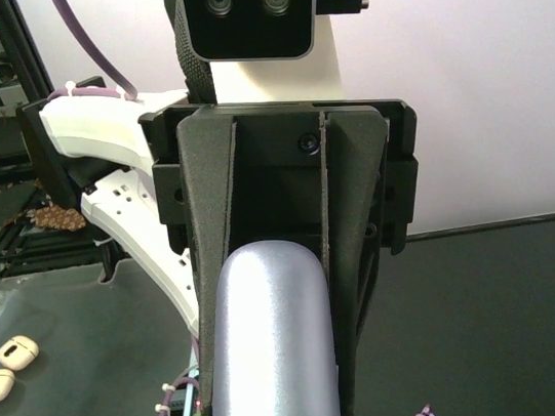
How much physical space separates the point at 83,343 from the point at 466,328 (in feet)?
1.74

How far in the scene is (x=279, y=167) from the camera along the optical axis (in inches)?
5.99

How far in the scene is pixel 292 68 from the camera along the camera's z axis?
0.565ft

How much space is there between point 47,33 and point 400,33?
485 mm

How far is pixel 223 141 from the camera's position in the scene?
14.3 cm

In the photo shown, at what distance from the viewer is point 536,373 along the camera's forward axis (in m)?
0.52

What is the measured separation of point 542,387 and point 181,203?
1.655ft

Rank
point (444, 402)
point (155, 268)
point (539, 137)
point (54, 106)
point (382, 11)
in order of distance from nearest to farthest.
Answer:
1. point (54, 106)
2. point (155, 268)
3. point (444, 402)
4. point (382, 11)
5. point (539, 137)

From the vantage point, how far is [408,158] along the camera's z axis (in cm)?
17.0

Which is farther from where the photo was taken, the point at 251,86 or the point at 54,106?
the point at 54,106

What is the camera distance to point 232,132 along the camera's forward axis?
145 millimetres

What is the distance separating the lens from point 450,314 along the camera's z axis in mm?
600

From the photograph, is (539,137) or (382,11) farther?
(539,137)

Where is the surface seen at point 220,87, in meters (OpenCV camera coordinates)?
(-0.023, -0.049, 0.177)

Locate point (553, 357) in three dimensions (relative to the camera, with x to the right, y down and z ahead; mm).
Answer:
(323, 175, 528)

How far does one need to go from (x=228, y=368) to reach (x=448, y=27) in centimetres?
64.0

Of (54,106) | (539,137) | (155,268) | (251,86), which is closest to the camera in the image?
(251,86)

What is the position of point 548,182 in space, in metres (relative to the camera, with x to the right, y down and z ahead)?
(0.466, -0.043, 0.768)

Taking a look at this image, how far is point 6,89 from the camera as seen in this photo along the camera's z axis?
0.93 m

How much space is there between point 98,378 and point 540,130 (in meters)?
0.75

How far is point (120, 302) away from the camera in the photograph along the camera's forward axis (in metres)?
0.70

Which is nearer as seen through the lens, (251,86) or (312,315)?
(312,315)

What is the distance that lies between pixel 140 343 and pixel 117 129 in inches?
14.62
